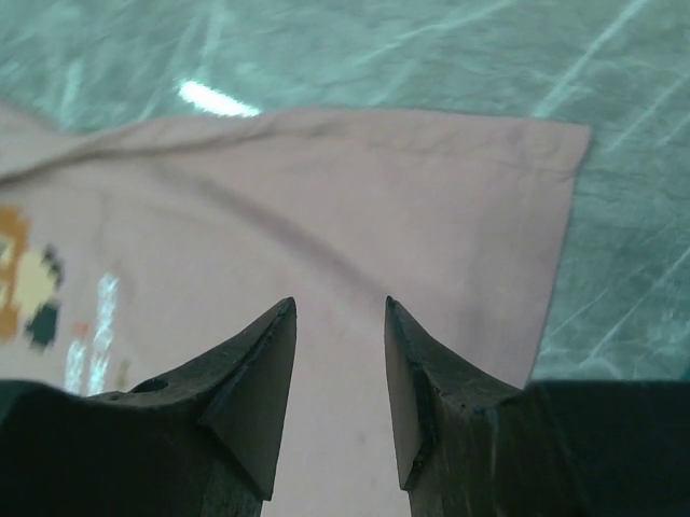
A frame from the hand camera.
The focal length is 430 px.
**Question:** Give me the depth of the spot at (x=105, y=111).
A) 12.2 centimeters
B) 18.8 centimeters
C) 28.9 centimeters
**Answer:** C)

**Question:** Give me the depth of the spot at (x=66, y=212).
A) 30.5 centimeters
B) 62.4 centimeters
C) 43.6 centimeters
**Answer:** A)

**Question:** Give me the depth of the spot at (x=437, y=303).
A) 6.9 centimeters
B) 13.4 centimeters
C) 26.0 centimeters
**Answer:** C)

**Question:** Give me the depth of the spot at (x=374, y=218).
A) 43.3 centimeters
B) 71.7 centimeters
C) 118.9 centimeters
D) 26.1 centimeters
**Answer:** D)

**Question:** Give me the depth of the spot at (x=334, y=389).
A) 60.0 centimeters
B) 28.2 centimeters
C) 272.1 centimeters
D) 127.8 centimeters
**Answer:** B)

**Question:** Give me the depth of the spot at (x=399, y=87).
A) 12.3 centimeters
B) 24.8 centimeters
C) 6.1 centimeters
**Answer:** B)

